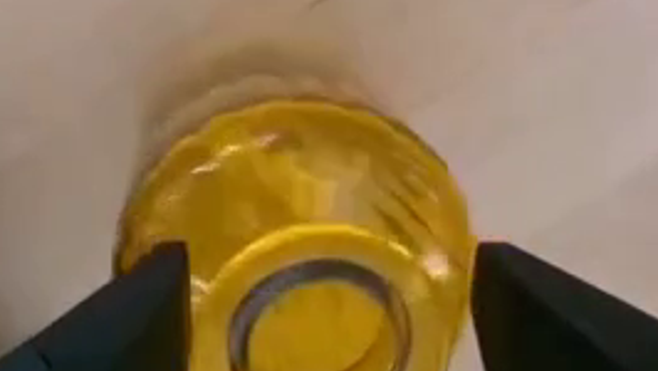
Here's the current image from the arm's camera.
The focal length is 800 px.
What distance is the point at [505, 58] from the camera at? A rough figure will do.

about 8 in

distance camera the point at [176, 21]
A rough figure will do.

about 7 in

Distance of the point at [503, 181] from the lens? A rough figure will do.

about 8 in

I want to know how far the point at [555, 75] is from the camera. A rough figure will do.

about 8 in

Could you estimate how far the point at [176, 43] is from the camera? A rough figure will do.

about 7 in

